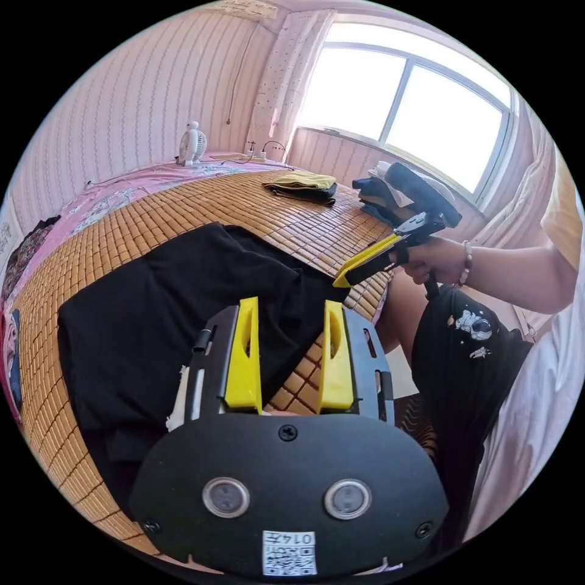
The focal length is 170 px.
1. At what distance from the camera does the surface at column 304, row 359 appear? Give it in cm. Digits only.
19.7
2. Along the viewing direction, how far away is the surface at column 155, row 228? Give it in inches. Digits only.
12.0
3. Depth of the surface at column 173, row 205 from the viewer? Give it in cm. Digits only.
38.2
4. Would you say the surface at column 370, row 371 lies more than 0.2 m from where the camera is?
no
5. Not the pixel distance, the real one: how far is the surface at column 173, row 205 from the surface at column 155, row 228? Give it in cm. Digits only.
13.1
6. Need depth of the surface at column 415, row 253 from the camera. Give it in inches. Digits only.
7.7
